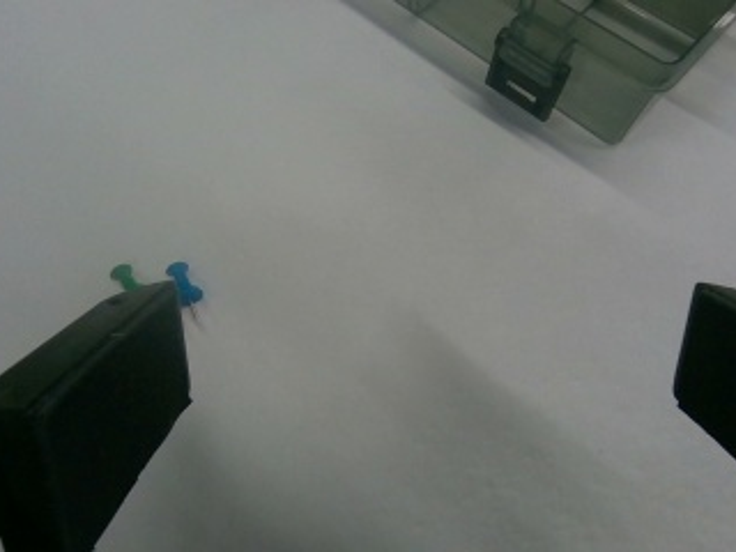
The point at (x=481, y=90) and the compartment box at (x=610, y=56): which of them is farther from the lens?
The point at (x=481, y=90) is further away.
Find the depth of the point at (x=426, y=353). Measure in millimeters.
Close to 155mm.
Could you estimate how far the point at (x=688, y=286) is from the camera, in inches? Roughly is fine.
The camera is 6in from the point at (x=688, y=286).
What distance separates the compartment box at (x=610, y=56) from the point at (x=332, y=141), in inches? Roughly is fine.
Around 4in, point to point.
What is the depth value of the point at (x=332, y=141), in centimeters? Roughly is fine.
It's about 18cm away.
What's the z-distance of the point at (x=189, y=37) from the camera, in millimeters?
The depth is 206mm.
